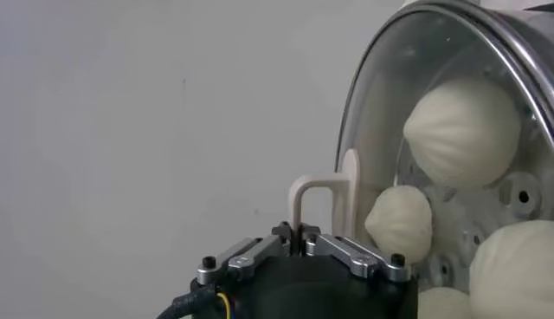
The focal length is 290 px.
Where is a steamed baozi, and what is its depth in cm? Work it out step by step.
Location: (463, 122)
Edge pixels: (439, 86), (491, 182)
Apparent size = √((491 - 439)² + (182 - 86)²) = 109 px
True size ≈ 7.2 cm
Depth = focal length · true size / apparent size = 290 · 7.2 / 109 = 19.2 cm
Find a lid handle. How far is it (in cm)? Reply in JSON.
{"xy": [325, 180], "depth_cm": 23.8}
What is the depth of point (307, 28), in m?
0.508
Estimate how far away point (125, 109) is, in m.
0.493
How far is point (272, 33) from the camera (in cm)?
50.5
